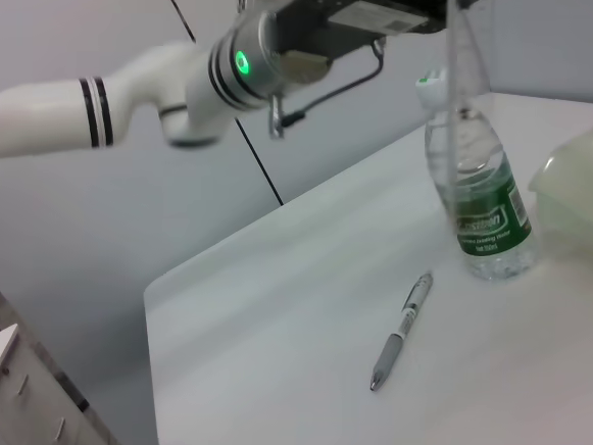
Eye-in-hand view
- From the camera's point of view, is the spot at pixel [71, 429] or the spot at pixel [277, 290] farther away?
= spot at pixel [71, 429]
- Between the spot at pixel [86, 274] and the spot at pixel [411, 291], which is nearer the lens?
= spot at pixel [411, 291]
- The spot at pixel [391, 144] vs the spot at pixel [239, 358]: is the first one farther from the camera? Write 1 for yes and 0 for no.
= 1
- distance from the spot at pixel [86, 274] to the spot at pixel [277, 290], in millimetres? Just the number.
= 341
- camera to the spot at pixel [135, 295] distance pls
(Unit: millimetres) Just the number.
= 917
